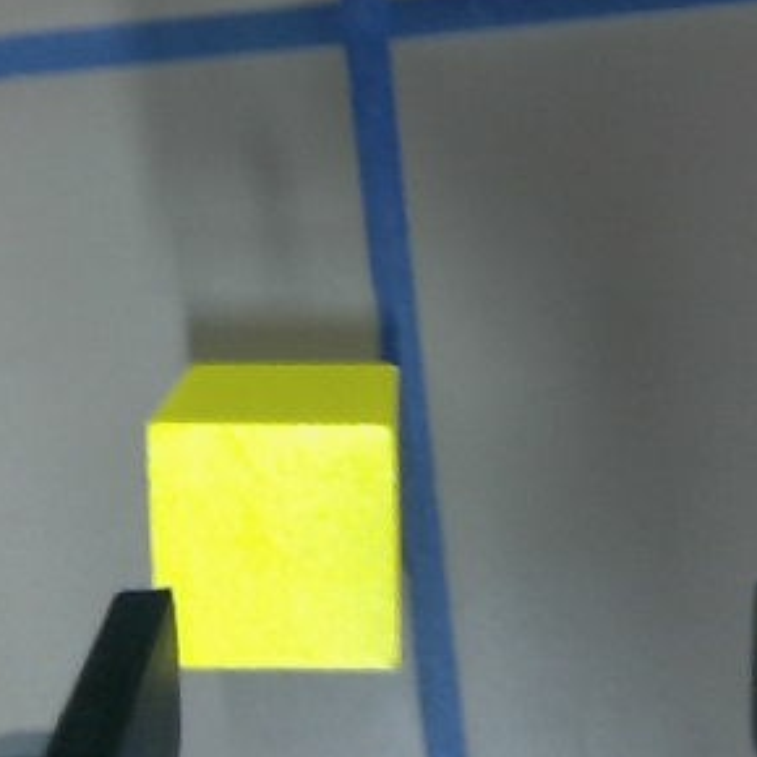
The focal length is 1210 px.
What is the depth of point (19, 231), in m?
0.286
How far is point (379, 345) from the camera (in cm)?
28.6
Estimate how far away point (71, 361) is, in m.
0.289
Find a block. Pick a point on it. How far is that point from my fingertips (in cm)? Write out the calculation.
Where the fingertips would meet: pixel (461, 634), depth ≈ 16.0 cm
Block: pixel (270, 458), depth ≈ 23.8 cm
Ahead = object depth - fingertip depth = 23.8 - 16.0 = 7.8 cm
Right of the fingertips ≈ -3.1 cm
Down from the fingertips ≈ -0.7 cm
Total distance = √(ahead² + right² + down²) = √(7.8² + (-3.1)² + (-0.7)²) = 8.4 cm
